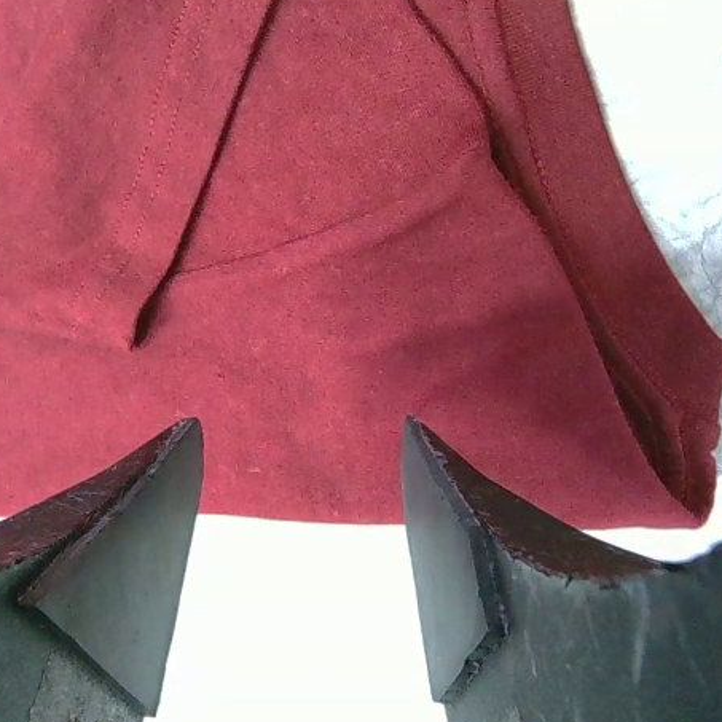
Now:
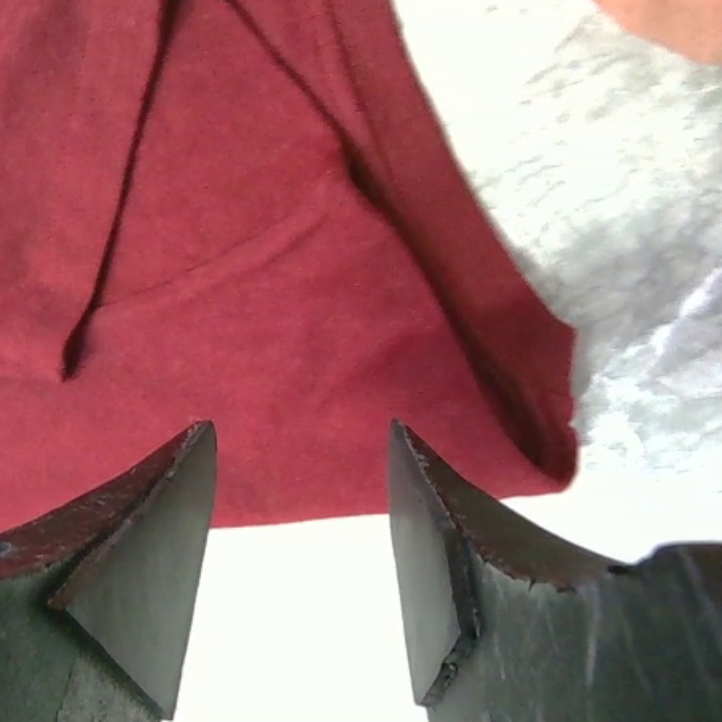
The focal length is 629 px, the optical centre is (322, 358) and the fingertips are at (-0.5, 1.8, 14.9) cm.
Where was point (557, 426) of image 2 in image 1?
[697, 454]
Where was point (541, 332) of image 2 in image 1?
[691, 349]
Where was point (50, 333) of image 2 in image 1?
[122, 298]
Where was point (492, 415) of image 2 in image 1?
[633, 438]
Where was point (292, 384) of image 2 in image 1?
[391, 379]
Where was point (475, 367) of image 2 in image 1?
[614, 382]
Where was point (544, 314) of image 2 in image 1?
[697, 329]
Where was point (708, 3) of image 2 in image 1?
out of view
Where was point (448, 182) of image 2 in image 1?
[603, 171]
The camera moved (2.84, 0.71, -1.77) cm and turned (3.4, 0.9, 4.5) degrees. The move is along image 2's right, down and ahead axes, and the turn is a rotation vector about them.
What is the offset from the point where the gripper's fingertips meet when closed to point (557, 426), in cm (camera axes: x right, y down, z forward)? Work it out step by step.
Match in image 1: (697, 454)
Lens distortion: small
Corrected for the turn = (697, 454) rotated by (-3.4, -0.9, -4.5) degrees = (695, 462)
Parallax in x = 695 - 557 = 138 px
Pixels from centre = 695 - 322 = 373 px
Depth = (focal length × move right - pixels from centre × move ahead) / parallax = (629 × 2.84 - 373 × (-1.77)) / 138 = (1786.36 - (-660.21)) / 138 = 2446.57 / 138 = 17.7 cm
Right of the camera = (x - centre x) × depth / focal length = (557 - 322) × 17.7 / 629 = 6.6 cm
Down from the camera = (y - centre y) × depth / focal length = (426 - 358) × 17.7 / 629 = 1.9 cm
Offset = (right, down, depth) - fingertips = (6.6, 1.9, 17.7) - (-0.5, 1.8, 14.9) = (7.1, 0.1, 2.8) cm
Between the fingers? no
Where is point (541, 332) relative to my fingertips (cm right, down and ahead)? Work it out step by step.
Match in image 1: (691, 349)
Lens distortion: small
Corrected for the turn = (691, 349) rotated by (-3.4, -0.9, -4.5) degrees = (677, 358)
Parallax in x = 677 - 541 = 136 px
Pixels from centre = 677 - 322 = 355 px
Depth = (focal length × move right - pixels from centre × move ahead) / parallax = (629 × 2.84 - 355 × (-1.77)) / 136 = (1786.36 - (-628.35)) / 136 = 2414.71 / 136 = 17.8 cm
Right of the camera = (x - centre x) × depth / focal length = (541 - 322) × 17.8 / 629 = 6.2 cm
Down from the camera = (y - centre y) × depth / focal length = (332 - 358) × 17.8 / 629 = -0.7 cm
Offset = (right, down, depth) - fingertips = (6.2, -0.7, 17.8) - (-0.5, 1.8, 14.9) = (6.7, -2.5, 2.9) cm
Between the fingers? no
